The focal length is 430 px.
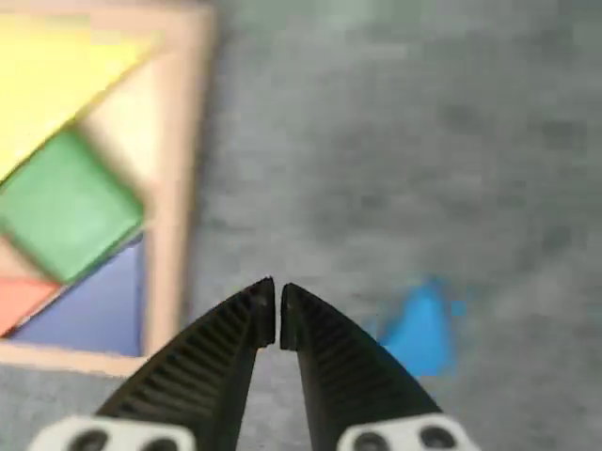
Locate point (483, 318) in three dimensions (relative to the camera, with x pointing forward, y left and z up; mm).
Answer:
(157, -69, -36)

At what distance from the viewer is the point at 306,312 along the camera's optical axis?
0.114m

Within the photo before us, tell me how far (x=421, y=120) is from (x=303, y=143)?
3.7 centimetres

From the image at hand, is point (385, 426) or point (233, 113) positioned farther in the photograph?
point (233, 113)

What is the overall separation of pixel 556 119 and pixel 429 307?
0.072 meters

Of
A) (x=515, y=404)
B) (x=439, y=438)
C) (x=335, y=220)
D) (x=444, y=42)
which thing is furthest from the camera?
(x=515, y=404)

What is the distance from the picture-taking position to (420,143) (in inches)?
5.33

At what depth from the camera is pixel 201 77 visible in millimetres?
127

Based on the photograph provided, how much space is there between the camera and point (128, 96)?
0.128 meters

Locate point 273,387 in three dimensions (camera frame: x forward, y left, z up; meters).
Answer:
(0.171, 0.009, -0.067)

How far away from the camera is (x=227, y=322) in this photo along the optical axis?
10.7 cm

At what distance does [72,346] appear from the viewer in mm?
155

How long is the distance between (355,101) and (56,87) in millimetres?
88

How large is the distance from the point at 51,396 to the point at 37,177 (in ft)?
0.322

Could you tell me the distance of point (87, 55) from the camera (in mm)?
120

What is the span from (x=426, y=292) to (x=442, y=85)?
0.069 metres

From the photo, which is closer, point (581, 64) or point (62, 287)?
point (581, 64)

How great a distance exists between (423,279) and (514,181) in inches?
1.73

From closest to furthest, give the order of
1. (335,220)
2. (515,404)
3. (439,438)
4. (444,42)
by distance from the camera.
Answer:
(439,438) → (444,42) → (335,220) → (515,404)

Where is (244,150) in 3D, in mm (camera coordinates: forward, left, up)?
(138, 17, 23)

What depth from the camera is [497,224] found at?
0.473ft

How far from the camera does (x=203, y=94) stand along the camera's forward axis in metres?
0.132

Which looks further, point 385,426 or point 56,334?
point 56,334
